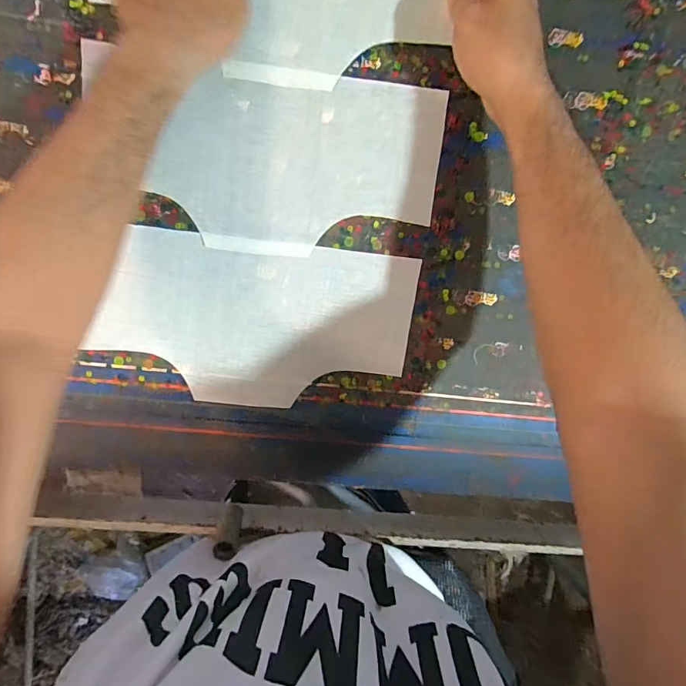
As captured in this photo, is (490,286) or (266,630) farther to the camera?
(490,286)

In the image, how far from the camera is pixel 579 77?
41.1cm

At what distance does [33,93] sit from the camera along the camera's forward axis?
358 millimetres

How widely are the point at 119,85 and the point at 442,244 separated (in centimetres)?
30.1

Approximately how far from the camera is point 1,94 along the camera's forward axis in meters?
0.36

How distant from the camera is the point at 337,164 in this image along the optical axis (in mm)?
400

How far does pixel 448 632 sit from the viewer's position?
297 mm

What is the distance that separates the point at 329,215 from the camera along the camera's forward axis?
0.41 metres

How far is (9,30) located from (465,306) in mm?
477

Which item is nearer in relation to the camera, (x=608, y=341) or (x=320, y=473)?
(x=608, y=341)

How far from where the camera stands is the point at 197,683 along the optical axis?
212mm

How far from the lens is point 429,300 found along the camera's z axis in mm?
439

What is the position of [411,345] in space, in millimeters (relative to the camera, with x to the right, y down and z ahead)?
(70, 1, 446)

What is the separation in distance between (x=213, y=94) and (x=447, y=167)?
0.742 feet

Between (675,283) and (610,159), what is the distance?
151mm

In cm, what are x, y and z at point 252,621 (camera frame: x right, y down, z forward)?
(-5.3, 16.3, 25.7)

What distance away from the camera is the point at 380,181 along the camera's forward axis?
0.41 meters

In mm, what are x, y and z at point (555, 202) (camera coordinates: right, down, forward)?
(149, -99, 305)

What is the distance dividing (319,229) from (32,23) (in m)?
0.30

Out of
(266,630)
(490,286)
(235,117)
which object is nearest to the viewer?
(266,630)

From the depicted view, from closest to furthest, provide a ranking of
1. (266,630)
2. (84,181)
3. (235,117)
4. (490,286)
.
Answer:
1. (266,630)
2. (84,181)
3. (235,117)
4. (490,286)

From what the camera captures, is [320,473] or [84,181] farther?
[320,473]

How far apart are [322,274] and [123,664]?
31.7cm
